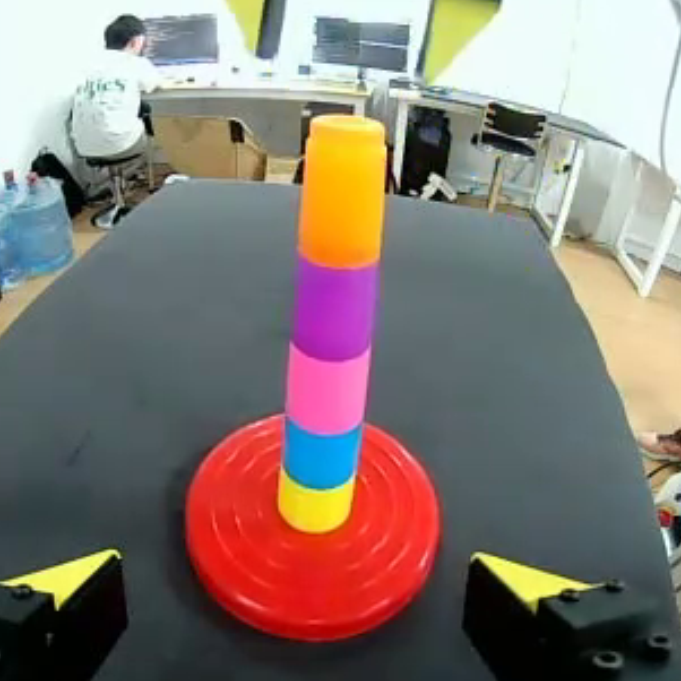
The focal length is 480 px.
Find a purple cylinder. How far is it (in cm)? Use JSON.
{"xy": [333, 317], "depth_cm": 19.3}
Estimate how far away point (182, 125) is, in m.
1.634
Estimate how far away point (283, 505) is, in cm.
28.8
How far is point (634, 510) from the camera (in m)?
0.321
